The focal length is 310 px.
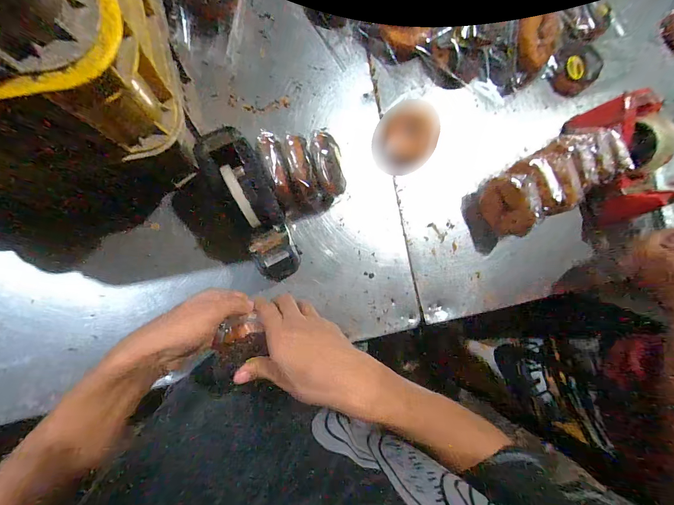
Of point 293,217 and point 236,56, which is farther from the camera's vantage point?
point 236,56

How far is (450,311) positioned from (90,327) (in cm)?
56.1

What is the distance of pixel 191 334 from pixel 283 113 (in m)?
0.386

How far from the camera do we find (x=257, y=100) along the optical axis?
51.1 cm

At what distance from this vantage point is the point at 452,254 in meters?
0.540

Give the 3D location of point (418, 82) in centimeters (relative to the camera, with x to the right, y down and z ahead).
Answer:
(14.3, -29.8, 55.0)

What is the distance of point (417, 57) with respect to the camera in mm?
538

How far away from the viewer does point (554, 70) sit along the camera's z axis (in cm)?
55.8

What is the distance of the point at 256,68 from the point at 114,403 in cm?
49.8

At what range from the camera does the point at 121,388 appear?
264 mm

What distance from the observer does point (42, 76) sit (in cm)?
21.5

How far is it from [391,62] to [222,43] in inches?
11.04

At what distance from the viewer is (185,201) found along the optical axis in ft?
1.592

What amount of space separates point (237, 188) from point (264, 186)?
44mm

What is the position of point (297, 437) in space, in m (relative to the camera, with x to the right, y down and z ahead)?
(-0.030, 0.143, 0.244)

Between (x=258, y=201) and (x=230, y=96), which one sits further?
(x=230, y=96)

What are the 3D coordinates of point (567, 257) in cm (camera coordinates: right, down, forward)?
(42.3, 0.8, 57.7)

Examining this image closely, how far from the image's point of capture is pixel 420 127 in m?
0.495

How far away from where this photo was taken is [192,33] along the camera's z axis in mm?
479

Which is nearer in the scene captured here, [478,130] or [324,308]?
[324,308]

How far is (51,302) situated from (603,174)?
862mm
